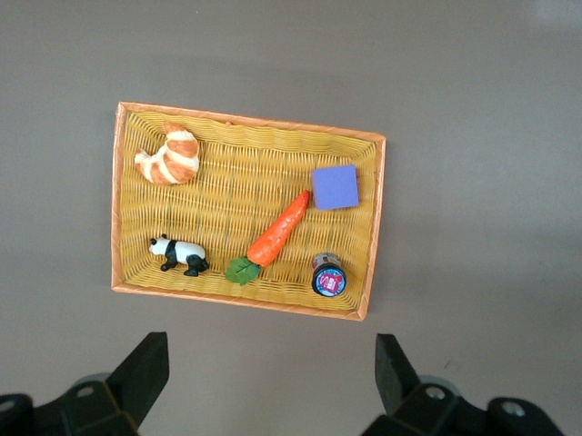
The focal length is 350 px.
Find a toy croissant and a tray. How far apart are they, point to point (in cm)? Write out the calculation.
Toy croissant: at (175, 163), depth: about 52.3 cm
Tray: at (257, 161), depth: about 57.1 cm
Offset in the image plane: about 11.9 cm
Depth offset = 57.1 - 52.3 = 4.8 cm
Straight-line distance = sqrt(offset in the image plane^2 + depth offset^2) = sqrt(11.9^2 + 4.8^2) = 12.8 cm
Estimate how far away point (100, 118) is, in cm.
56.7
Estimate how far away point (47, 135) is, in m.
0.569
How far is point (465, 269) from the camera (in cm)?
59.4
